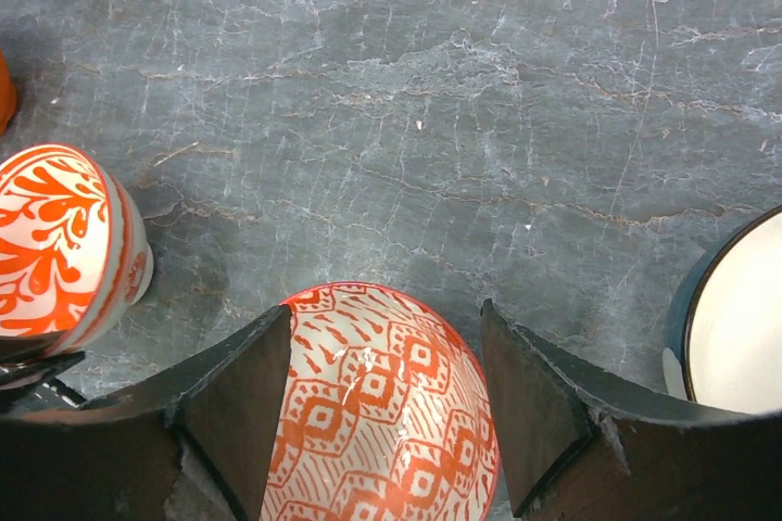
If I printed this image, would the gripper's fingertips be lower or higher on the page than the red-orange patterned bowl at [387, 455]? higher
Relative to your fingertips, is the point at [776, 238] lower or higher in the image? higher
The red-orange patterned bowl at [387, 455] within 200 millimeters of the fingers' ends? yep
